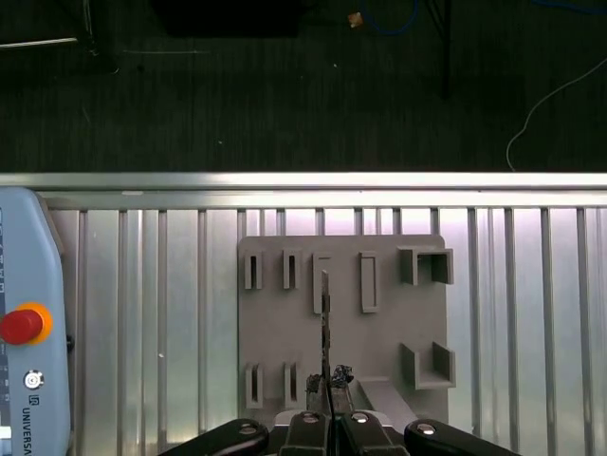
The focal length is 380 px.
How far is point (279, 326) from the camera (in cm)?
36.9
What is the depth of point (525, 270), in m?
0.387
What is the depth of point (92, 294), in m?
0.368
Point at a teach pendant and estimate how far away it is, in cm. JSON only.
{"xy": [29, 333], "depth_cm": 31.2}
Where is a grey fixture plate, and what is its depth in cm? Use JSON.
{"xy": [395, 328], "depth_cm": 37.2}
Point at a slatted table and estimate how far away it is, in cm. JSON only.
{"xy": [531, 313], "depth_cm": 38.5}
